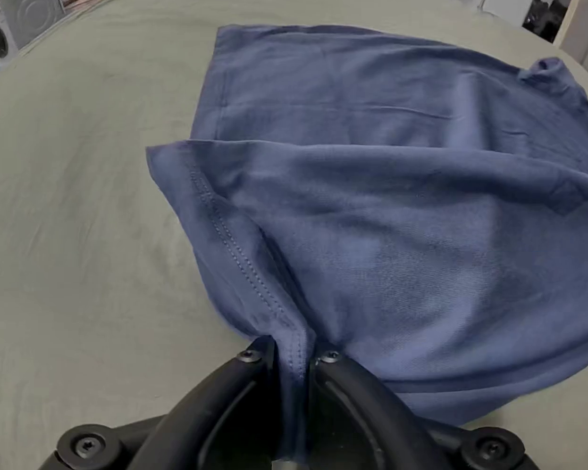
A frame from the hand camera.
What is the true 3D distance from pixel (395, 45) to pixel (245, 49)?
Answer: Approx. 14.8 cm
Pixel (245, 49) or pixel (290, 168): which one is farther away from the camera?
Answer: Pixel (245, 49)
How do pixel (445, 31) and pixel (395, 45) compare, which is closer to the camera?
Answer: Pixel (395, 45)
Please report the distance between the lens and pixel (452, 177).
Answer: Approx. 14.7 cm
What distance separates pixel (452, 177) from pixel (290, 168)?
Answer: Approx. 10.1 cm
What's the camera-distance offset of pixel (85, 82) beyond pixel (390, 172)?
Answer: Approx. 3.4 cm
If you measured straight from pixel (85, 82) to pixel (445, 31) with a ruler, what would you get?
Answer: Approx. 48.4 cm
